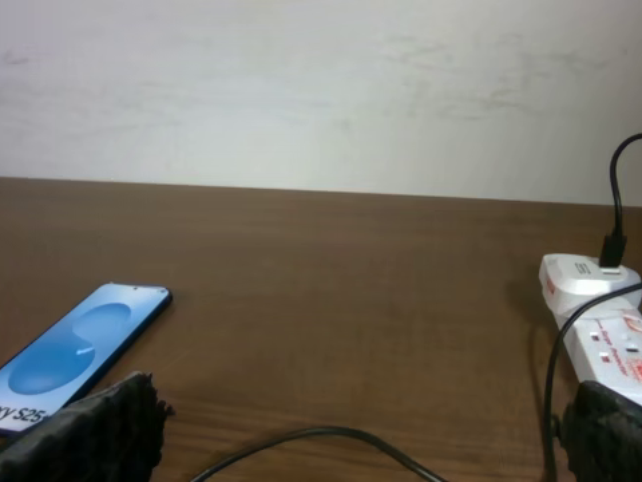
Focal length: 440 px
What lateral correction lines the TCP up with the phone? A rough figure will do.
9 inches left.
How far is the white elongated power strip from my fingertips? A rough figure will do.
11 inches.
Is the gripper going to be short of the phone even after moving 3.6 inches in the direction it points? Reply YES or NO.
YES.
